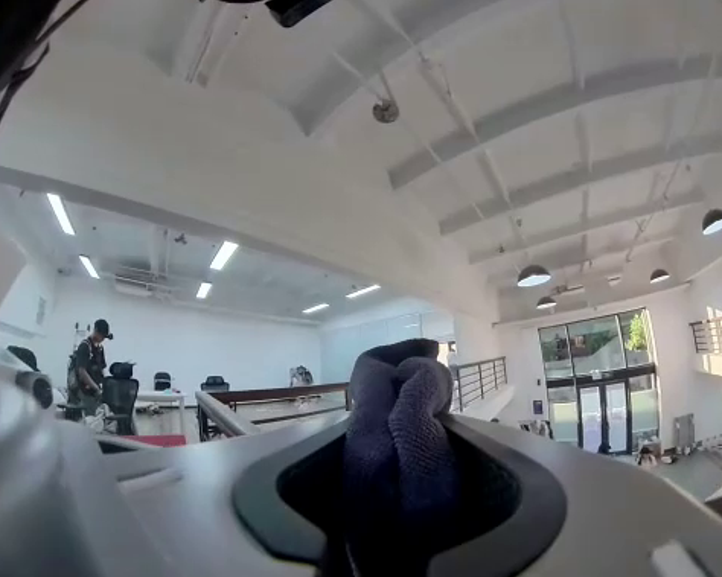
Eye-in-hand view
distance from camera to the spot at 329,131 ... 2.36m
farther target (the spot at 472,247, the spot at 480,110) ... The spot at 472,247
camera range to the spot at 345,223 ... 2.48m
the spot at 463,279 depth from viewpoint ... 4.62m
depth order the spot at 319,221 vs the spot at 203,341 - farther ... The spot at 203,341
